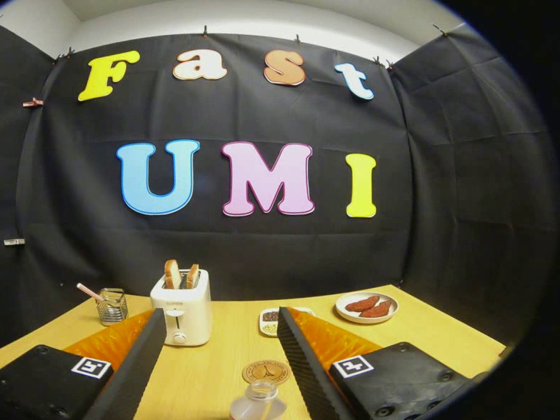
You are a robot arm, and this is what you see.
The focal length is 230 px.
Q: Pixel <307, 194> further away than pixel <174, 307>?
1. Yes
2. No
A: 1
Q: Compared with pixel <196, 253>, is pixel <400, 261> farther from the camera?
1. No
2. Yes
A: 2
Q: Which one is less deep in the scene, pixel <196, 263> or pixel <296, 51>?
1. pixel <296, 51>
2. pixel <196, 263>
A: 2
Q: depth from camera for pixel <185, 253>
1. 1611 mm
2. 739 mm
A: 2
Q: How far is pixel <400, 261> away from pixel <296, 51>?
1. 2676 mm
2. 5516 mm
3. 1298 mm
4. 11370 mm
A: 3
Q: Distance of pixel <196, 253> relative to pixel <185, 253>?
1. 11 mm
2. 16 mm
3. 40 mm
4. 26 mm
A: 3
